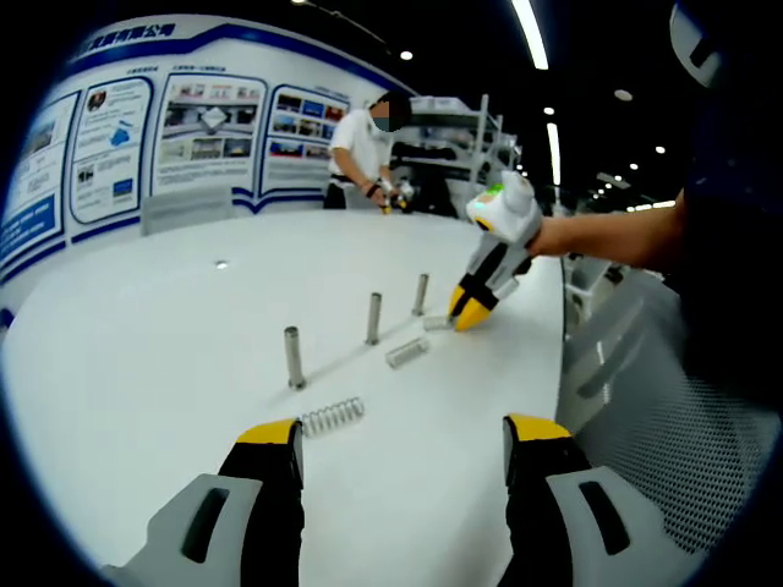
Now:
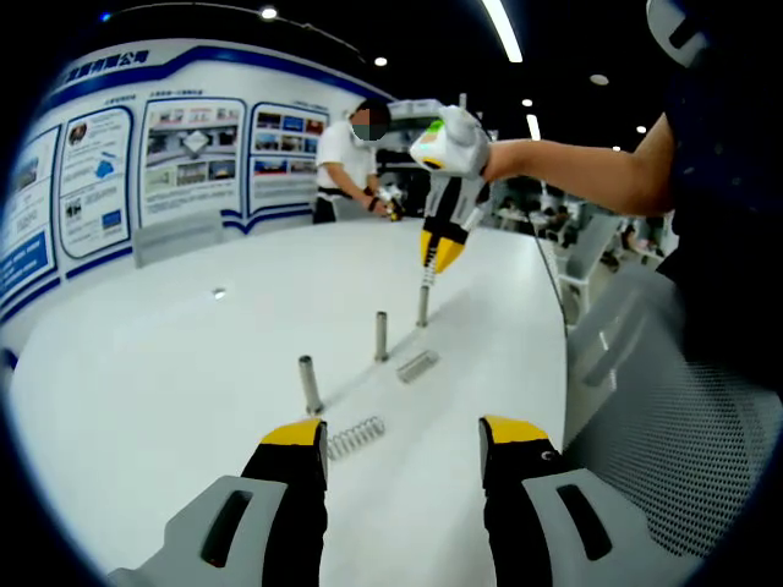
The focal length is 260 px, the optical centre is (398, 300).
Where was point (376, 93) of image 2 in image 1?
[398, 86]
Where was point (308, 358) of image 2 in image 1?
[295, 330]
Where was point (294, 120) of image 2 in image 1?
[314, 105]
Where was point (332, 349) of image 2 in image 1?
[324, 327]
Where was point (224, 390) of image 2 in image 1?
[210, 357]
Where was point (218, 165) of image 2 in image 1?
[234, 143]
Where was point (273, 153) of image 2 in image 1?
[290, 136]
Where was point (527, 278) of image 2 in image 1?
[531, 282]
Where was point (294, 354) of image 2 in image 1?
[282, 325]
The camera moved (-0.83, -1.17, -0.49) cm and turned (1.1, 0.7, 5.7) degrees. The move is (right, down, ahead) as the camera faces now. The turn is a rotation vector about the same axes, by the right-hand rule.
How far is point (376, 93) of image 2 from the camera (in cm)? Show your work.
Same point in image 1: (398, 86)
Lens distortion: too large to triangulate
Depth ≈ 262.7 cm
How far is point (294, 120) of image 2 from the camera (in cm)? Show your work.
Same point in image 1: (314, 105)
Lens distortion: too large to triangulate
Depth ≈ 191.7 cm
